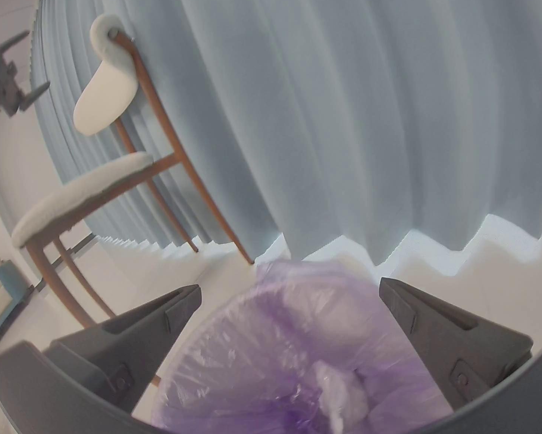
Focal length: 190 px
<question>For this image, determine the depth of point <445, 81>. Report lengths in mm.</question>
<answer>166</answer>
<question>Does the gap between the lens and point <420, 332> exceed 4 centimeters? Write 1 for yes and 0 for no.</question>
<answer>1</answer>
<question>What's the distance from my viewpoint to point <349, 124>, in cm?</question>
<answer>24.6</answer>
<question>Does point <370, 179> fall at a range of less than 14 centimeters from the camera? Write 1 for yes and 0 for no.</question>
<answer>0</answer>
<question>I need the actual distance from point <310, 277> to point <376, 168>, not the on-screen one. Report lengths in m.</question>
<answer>0.214</answer>
